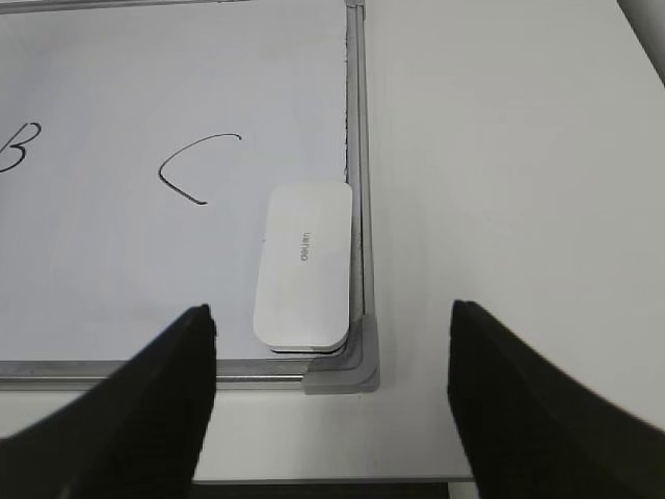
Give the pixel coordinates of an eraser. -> x=302, y=266
